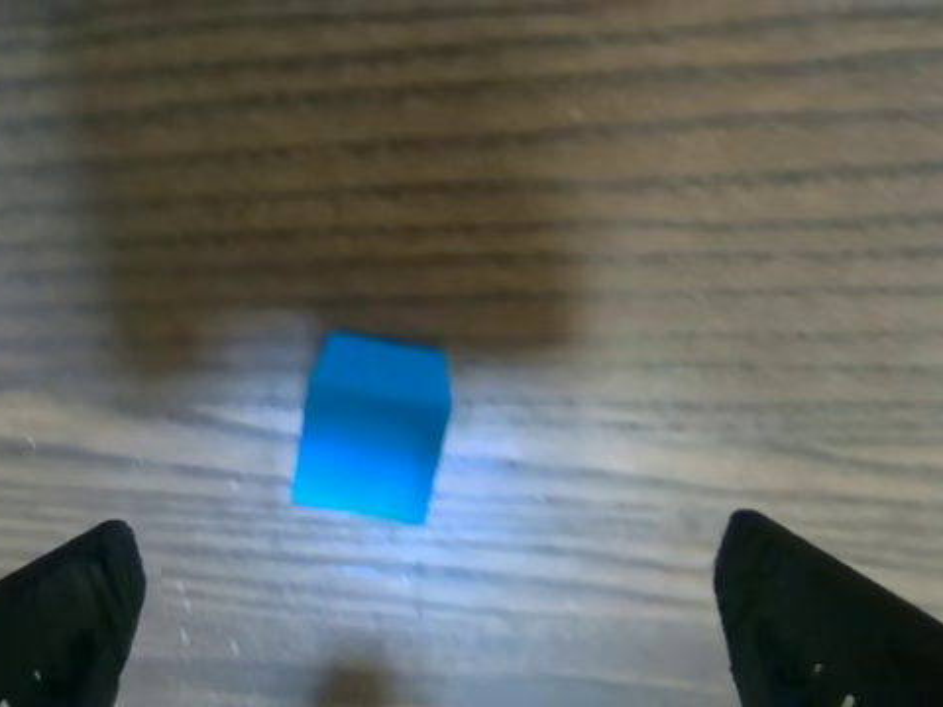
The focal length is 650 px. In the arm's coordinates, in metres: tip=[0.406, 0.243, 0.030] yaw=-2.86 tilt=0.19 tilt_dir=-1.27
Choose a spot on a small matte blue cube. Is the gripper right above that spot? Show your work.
Small matte blue cube: at (380, 389)
Spot straight below the gripper: (413, 489)
Offset right in the picture ≈ -0.007 m
Offset up in the picture ≈ 0.020 m
Picture right, in the arm's axes = (cos(yaw), sin(yaw)) = (cos(-2.86), sin(-2.86)) = (-0.961, -0.278)
Picture up, in the arm's axes = (-sin(yaw), cos(yaw)) = (0.278, -0.961)
Move = offset right × picture right + offset up × picture up = -0.007 × (-0.961, -0.278) + 0.020 × (0.278, -0.961) = (0.012, -0.017) m
New position = tip + move = (0.406, 0.243) + (0.012, -0.017) = (0.418, 0.226) m
Distance to move = √(0.012² + (-0.017)²) = 0.021 m
Lined up (within 0.02 m)? 0.021 ≥ 0.02, so no
